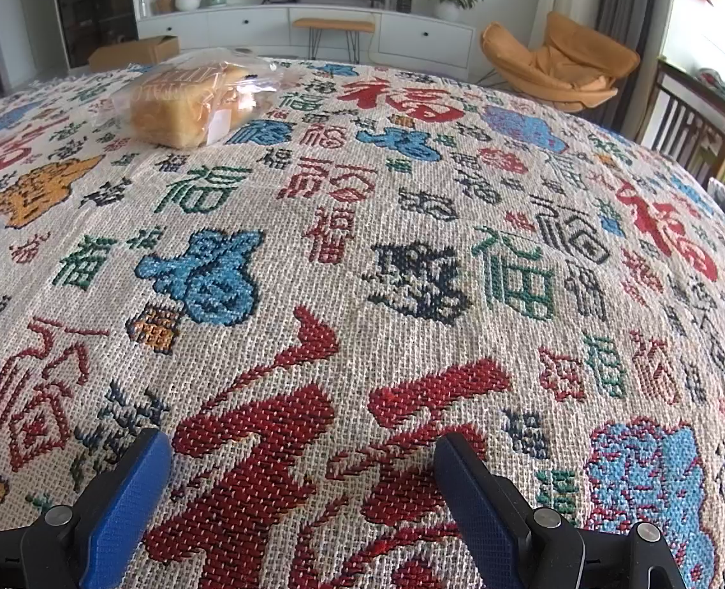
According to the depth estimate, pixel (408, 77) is 0.406 m from the camera.
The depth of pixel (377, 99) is 0.329 m.
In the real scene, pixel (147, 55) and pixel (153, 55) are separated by 0.051 m, point to point.
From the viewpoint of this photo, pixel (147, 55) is 2.016 m away.
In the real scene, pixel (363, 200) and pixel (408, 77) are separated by 0.288 m, point to point.
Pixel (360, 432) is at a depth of 0.118 m.
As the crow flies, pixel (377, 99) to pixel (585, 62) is 2.036 m.
